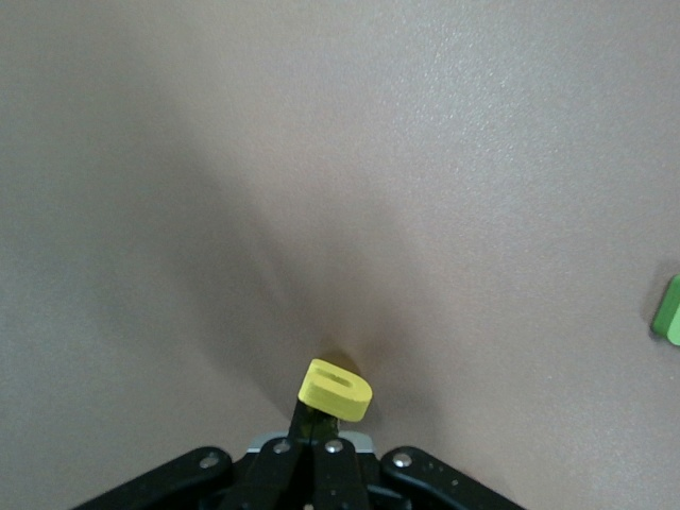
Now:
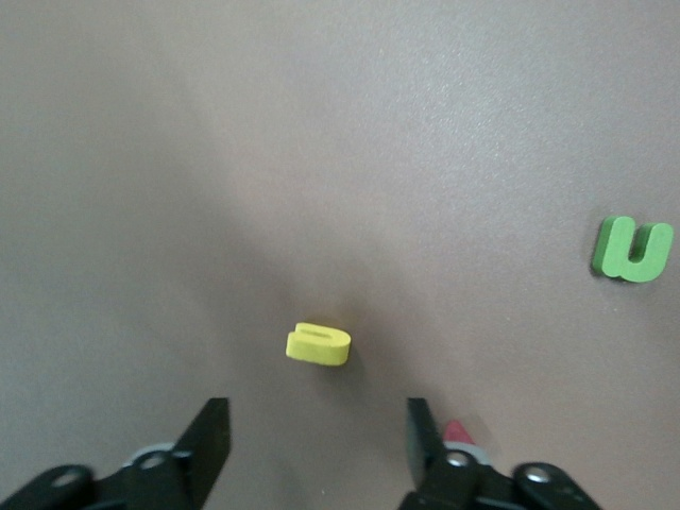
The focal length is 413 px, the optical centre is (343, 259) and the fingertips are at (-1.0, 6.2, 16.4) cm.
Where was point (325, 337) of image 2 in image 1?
[344, 384]
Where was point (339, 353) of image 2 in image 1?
[359, 408]
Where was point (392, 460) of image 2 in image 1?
out of view
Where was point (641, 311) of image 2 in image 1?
out of view
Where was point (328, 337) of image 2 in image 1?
[348, 384]
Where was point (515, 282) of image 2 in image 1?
[563, 337]
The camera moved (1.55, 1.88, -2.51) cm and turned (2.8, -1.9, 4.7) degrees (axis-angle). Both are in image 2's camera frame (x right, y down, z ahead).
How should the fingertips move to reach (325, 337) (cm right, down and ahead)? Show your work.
In image 1: (344, 384)
Lens distortion: small
Corrected for the turn = (344, 384) rotated by (-2.8, 1.9, -4.7) degrees = (369, 405)
Disparity in y = 405 - 337 = 68 px
Pixels from centre = 405 - 259 = 146 px
Depth = (focal length * move down - pixels from centre * move ahead) / disparity = (413 * 1.88 - 146 * (-2.51)) / 68 = (776.44 - (-366.46)) / 68 = 1142.9 / 68 = 16.8 cm
Right of the camera = (x - centre x) * depth / focal length = (325 - 343) * 16.8 / 413 = -0.7 cm
Down from the camera = (y - centre y) * depth / focal length = (337 - 259) * 16.8 / 413 = 3.2 cm
Offset = (right, down, depth) - fingertips = (-0.7, 3.2, 16.8) - (-1.0, 6.2, 16.4) = (0.3, -3.0, 0.4) cm
Would the fingertips close on that exact spot? no
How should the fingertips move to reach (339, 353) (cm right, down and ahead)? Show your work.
In image 1: (359, 408)
Lens distortion: small
Corrected for the turn = (359, 408) rotated by (-2.8, 1.9, -4.7) degrees = (386, 429)
Disparity in y = 429 - 353 = 76 px
Pixels from centre = 429 - 259 = 170 px
Depth = (focal length * move down - pixels from centre * move ahead) / disparity = (413 * 1.88 - 170 * (-2.51)) / 76 = (776.44 - (-426.7)) / 76 = 1203.14 / 76 = 15.8 cm
Right of the camera = (x - centre x) * depth / focal length = (339 - 343) * 15.8 / 413 = -0.2 cm
Down from the camera = (y - centre y) * depth / focal length = (353 - 259) * 15.8 / 413 = 3.6 cm
Offset = (right, down, depth) - fingertips = (-0.2, 3.6, 15.8) - (-1.0, 6.2, 16.4) = (0.8, -2.6, -0.6) cm
Would the fingertips close on that exact spot? no
